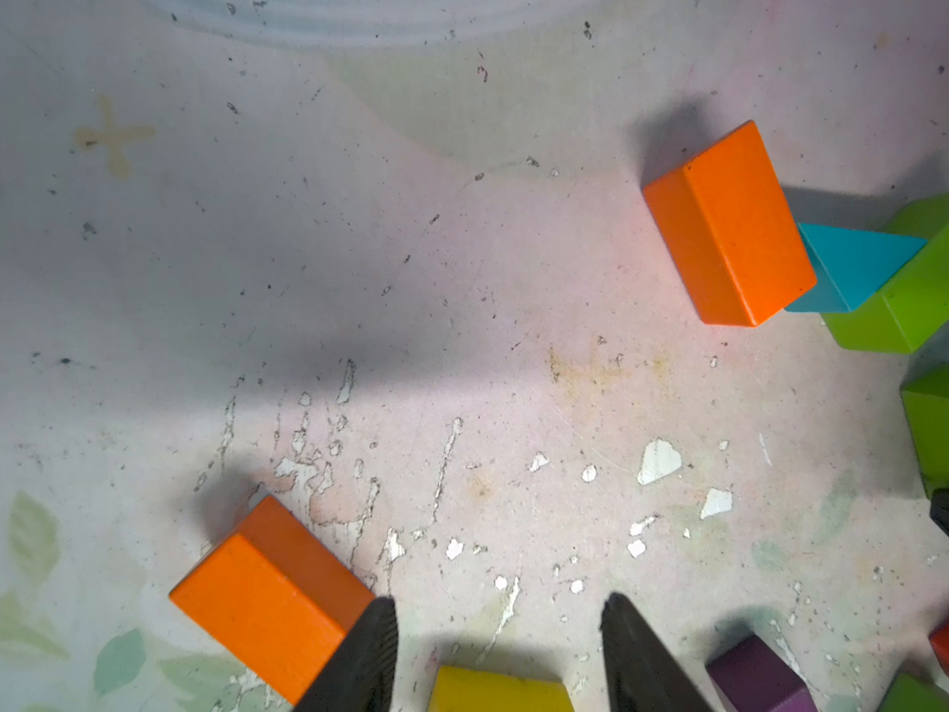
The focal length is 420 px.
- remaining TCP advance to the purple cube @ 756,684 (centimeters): 4
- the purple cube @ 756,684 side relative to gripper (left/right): right
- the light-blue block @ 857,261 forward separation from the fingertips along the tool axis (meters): 0.09
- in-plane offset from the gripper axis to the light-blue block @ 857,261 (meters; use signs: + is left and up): (-0.13, 0.05)
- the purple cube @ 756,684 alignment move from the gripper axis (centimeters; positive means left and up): (-11, -11)
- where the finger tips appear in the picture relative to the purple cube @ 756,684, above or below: above
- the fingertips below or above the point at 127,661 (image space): above
